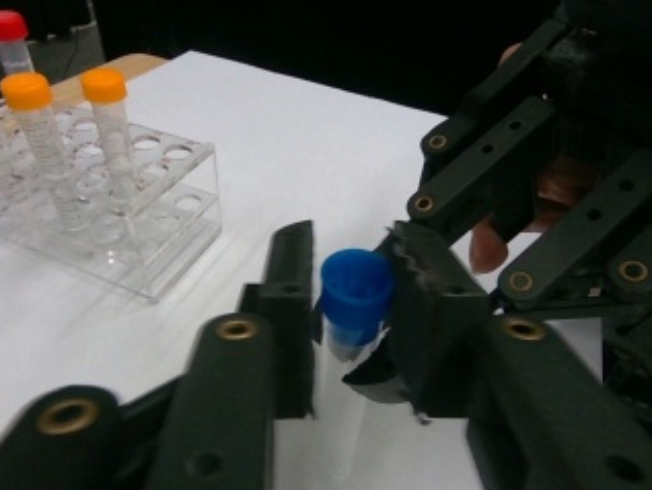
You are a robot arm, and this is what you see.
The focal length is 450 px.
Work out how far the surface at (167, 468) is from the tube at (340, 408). 83 mm
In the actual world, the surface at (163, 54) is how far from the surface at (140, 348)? 1404 mm
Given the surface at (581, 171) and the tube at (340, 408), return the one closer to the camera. the tube at (340, 408)
